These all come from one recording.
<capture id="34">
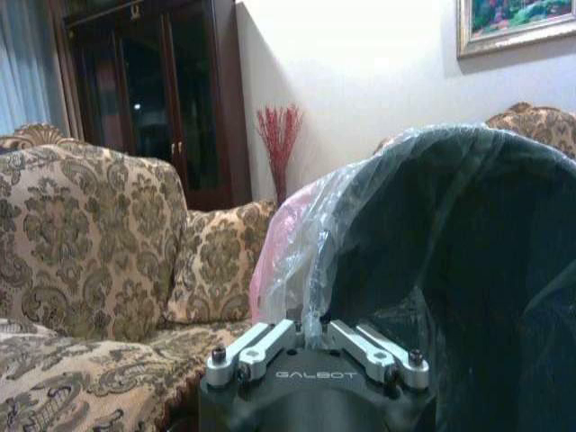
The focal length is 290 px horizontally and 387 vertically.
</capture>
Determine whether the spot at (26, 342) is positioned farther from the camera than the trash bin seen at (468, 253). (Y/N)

Y.

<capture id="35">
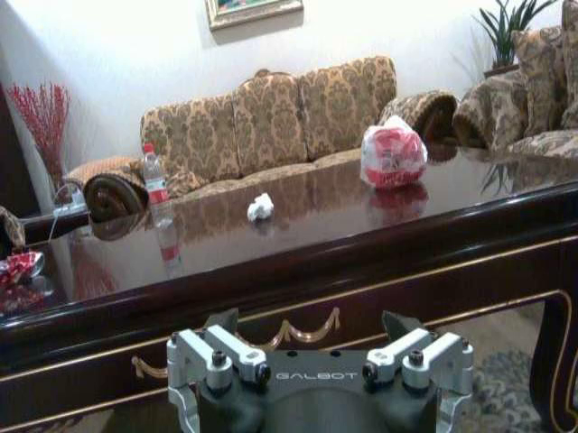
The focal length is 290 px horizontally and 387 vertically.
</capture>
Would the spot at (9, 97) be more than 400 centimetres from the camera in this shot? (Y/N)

N.

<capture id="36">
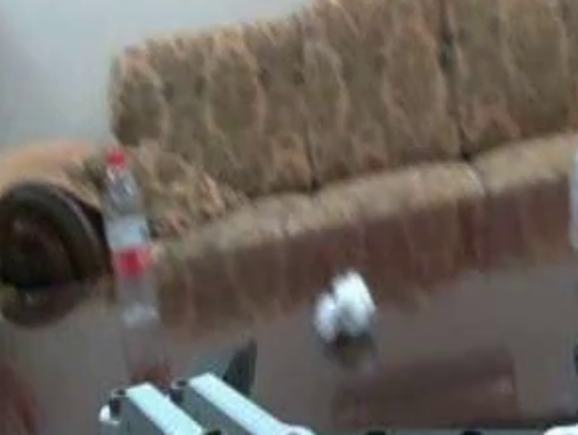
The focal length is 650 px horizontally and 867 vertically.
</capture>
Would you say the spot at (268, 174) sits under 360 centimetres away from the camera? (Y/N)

Y.

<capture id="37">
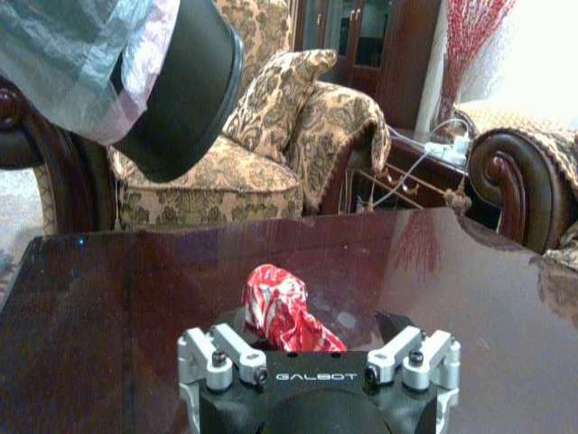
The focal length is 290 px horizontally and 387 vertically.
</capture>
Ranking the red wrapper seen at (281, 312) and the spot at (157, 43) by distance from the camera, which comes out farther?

The spot at (157, 43).

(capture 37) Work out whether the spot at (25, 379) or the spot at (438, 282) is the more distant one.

The spot at (438, 282).

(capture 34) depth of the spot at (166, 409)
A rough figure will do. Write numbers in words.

Thirty-nine centimetres.

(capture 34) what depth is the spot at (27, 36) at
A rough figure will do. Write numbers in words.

Two hundred fifty-one centimetres.

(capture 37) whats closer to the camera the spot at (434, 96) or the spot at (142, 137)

The spot at (142, 137).

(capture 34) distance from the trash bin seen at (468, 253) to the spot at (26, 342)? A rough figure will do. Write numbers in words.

Seventy-two centimetres.

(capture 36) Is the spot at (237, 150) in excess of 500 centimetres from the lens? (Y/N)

N.

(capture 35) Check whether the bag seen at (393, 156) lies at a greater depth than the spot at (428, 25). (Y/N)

N.

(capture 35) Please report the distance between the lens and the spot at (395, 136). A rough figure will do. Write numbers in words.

Seventy-three centimetres.

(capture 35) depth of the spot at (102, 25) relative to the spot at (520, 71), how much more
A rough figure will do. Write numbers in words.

One hundred seven centimetres.

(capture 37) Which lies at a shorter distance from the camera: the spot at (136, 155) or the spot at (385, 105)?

The spot at (136, 155).

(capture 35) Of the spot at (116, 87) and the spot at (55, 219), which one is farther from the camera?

The spot at (116, 87).

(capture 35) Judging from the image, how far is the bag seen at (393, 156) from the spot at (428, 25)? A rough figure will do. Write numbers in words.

Two hundred nineteen centimetres.

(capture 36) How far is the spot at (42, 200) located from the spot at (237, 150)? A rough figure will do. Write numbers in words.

Sixty-eight centimetres.

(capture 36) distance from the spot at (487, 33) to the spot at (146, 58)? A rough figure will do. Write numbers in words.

One hundred twenty-three centimetres.

